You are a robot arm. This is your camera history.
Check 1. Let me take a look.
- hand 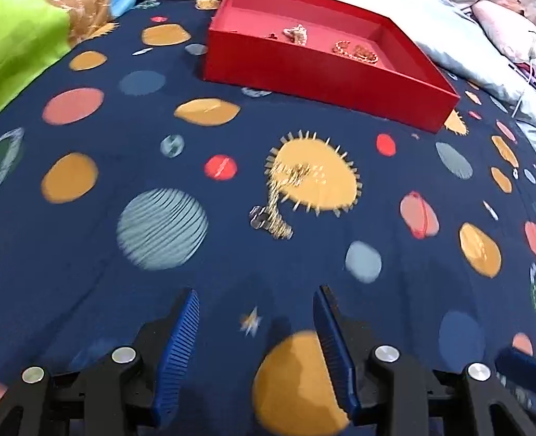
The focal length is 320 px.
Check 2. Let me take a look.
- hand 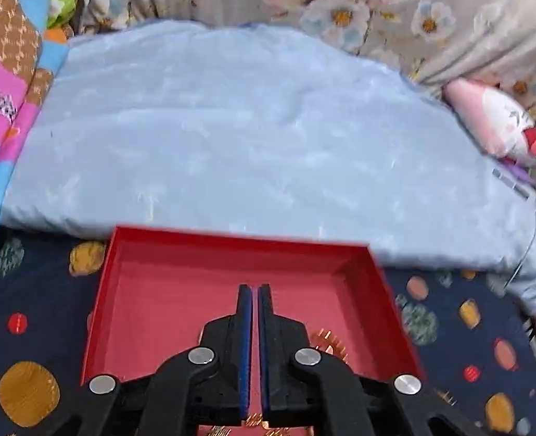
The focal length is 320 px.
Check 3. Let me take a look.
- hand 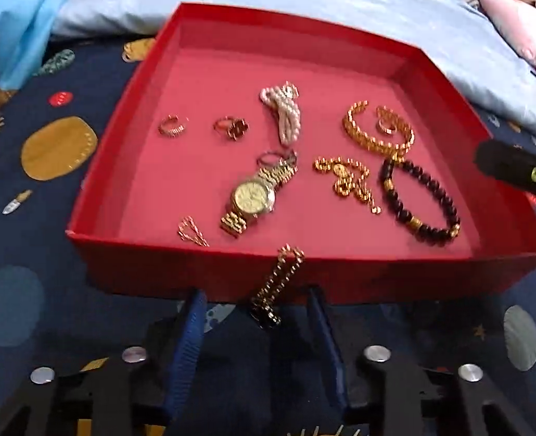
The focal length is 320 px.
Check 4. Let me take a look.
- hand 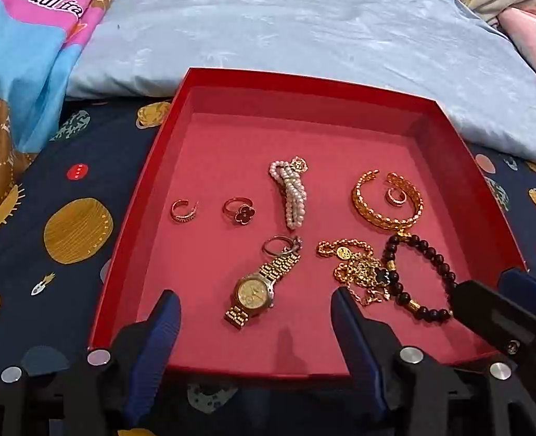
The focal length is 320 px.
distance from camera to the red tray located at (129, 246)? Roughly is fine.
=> 15 cm
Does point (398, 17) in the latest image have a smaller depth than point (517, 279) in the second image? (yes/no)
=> no
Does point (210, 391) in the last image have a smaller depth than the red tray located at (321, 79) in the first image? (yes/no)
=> yes
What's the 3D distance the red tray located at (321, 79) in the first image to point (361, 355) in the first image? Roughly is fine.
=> 23 cm
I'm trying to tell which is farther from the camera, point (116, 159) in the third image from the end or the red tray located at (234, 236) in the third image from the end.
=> point (116, 159) in the third image from the end
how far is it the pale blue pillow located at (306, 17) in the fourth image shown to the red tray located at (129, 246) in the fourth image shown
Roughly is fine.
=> 44 cm
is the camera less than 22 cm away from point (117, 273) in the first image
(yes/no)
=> yes
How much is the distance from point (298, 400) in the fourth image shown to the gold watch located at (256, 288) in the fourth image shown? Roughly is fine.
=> 7 cm
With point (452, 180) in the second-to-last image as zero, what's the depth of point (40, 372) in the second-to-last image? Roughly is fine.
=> -16 cm
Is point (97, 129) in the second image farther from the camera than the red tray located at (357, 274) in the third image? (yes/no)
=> yes
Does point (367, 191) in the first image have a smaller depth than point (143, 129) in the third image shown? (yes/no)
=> no
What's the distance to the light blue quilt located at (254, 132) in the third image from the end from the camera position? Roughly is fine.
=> 45 cm
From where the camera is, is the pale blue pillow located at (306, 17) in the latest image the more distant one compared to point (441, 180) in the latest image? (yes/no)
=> yes
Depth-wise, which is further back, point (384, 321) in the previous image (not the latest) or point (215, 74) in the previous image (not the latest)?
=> point (215, 74) in the previous image (not the latest)
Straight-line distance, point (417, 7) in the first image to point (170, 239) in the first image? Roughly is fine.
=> 94 cm
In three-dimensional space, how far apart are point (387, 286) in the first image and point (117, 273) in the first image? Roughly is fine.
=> 15 cm
